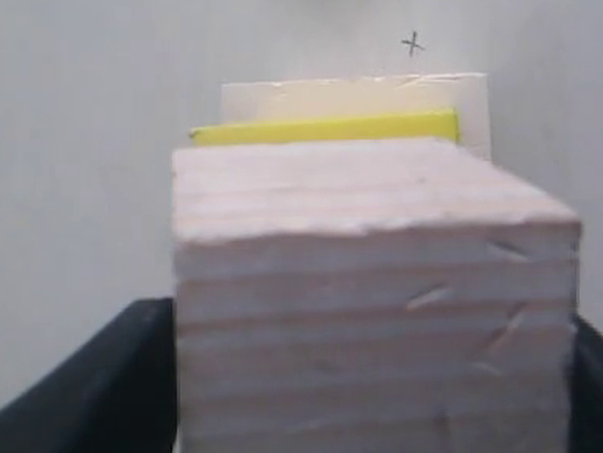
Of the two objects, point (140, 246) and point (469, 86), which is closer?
point (469, 86)

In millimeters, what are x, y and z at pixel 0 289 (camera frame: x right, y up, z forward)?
(-129, -26, 349)

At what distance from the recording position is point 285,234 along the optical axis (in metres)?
0.089

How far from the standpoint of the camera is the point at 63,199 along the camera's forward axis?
13.27 inches

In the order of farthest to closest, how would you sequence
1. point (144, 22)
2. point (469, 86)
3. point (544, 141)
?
1. point (144, 22)
2. point (544, 141)
3. point (469, 86)

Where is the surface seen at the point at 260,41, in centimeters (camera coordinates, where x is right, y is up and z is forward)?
(-1.7, 7.5, 30.9)

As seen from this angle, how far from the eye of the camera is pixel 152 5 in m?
0.317

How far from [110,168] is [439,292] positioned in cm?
25.8

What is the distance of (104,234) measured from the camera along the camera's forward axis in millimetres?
335

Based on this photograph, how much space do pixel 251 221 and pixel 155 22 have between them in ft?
0.810

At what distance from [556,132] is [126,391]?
23.3 cm

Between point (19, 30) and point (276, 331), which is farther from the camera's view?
point (19, 30)

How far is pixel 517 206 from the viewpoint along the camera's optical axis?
3.76 inches

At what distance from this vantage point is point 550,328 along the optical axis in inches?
3.79

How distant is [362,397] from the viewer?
9.6cm

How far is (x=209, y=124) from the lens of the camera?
31.9 cm

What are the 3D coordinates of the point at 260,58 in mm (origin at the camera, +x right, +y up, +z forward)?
(-17, 68, 310)

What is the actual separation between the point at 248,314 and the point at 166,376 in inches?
1.11

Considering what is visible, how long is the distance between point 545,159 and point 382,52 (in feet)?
0.250

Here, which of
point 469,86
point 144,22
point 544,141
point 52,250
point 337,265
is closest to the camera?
point 337,265

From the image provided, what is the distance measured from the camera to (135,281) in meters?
0.335

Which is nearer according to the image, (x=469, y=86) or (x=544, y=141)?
(x=469, y=86)

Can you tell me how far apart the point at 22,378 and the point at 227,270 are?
0.293 metres
